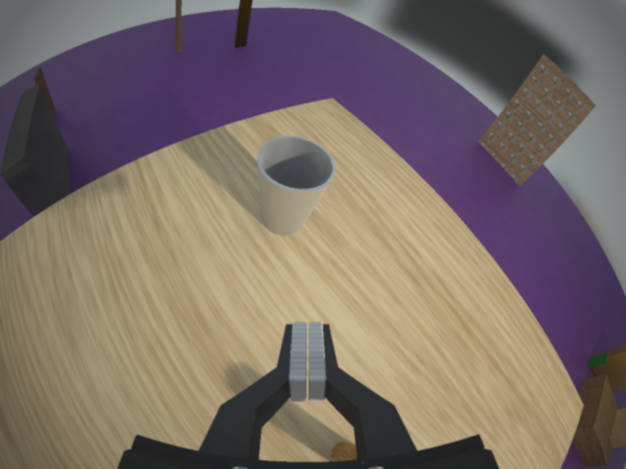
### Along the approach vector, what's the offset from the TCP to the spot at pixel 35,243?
10.2 cm

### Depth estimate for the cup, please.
28.9 cm

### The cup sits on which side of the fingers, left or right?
Left

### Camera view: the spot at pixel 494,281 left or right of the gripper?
Right

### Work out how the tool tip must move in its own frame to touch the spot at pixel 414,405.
11.3 cm to the right, 17.3 cm down, 5.0 cm forward

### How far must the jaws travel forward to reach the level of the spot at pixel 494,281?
19.6 cm

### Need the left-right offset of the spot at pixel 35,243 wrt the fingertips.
34.9 cm to the left

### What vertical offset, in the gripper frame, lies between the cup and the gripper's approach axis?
3.8 cm up

